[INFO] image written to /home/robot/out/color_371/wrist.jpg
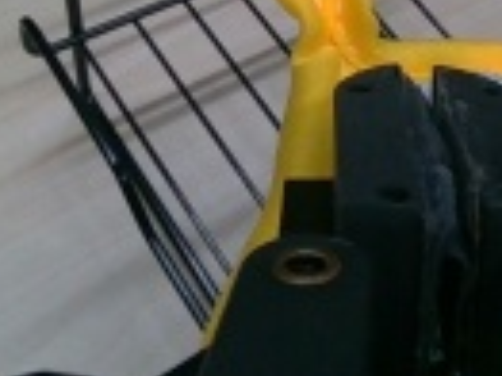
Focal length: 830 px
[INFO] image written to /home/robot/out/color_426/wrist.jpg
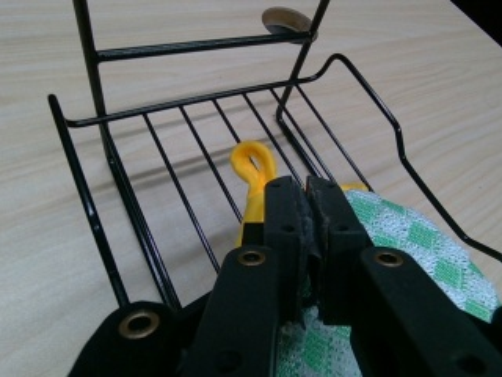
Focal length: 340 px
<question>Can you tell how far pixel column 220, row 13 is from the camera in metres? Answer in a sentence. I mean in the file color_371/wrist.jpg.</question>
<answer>From where the picture was taken, pixel column 220, row 13 is about 0.306 meters away.</answer>
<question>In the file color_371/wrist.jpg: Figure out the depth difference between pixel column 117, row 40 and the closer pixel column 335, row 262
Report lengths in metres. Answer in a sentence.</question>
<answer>Along the viewing axis, pixel column 117, row 40 lies beyond pixel column 335, row 262 by 0.223 meters.</answer>
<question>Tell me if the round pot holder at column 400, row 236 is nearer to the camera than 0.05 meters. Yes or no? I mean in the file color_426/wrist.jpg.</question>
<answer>No.</answer>
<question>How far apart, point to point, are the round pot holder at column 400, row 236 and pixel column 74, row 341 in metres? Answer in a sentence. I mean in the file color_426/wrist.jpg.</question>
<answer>The direct distance between the round pot holder at column 400, row 236 and pixel column 74, row 341 works out to 0.131 meters.</answer>
